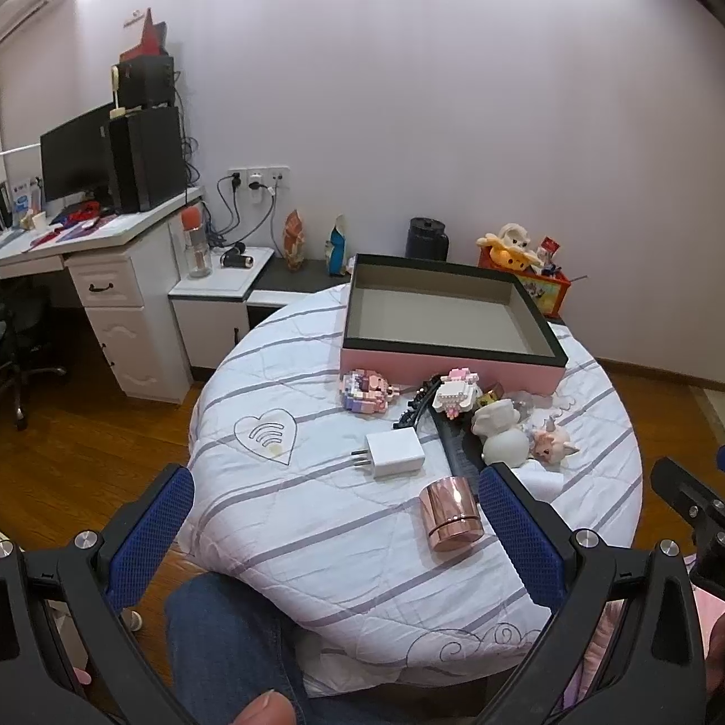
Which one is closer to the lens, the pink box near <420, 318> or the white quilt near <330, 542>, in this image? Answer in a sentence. That's the white quilt.
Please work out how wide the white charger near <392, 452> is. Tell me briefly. About 4.2 cm across.
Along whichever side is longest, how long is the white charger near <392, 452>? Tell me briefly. close to 6.3 cm
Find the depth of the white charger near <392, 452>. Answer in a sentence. Its depth is about 31.1 cm.
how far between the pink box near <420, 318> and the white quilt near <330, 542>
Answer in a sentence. It comes to 35.6 cm.
